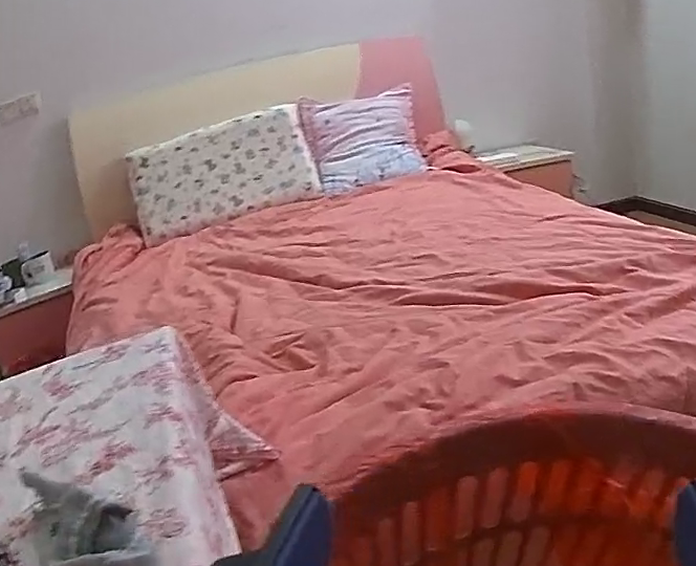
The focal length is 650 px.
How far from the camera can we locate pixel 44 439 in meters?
0.446

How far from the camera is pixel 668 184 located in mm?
2940

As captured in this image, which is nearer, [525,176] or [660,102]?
[525,176]

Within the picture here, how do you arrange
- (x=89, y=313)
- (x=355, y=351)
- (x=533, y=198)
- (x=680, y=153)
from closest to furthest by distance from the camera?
(x=355, y=351), (x=89, y=313), (x=533, y=198), (x=680, y=153)

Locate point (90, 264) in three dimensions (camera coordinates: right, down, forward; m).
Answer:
(-0.906, -0.077, 2.128)

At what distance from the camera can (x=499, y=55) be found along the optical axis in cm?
282.3

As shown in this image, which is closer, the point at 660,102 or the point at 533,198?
the point at 533,198

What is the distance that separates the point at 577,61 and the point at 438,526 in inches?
120.12

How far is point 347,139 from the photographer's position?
97.75 inches

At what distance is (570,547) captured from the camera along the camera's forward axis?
0.374 metres

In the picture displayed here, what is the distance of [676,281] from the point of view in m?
1.081

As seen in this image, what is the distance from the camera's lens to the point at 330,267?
1.589 m

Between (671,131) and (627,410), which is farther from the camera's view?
(671,131)

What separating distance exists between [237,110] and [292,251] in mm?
914

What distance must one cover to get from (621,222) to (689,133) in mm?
1618

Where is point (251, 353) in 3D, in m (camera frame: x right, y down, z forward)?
(-0.180, 0.125, 1.172)

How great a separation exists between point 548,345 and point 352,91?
186.8cm

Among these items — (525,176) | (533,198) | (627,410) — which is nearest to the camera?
(627,410)

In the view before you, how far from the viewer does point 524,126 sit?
2.952 meters

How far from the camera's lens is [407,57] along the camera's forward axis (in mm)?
2646

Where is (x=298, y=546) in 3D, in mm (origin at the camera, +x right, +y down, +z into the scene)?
(-10, 43, 102)

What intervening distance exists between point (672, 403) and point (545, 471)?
54.1 centimetres

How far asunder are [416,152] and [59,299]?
1.465 meters
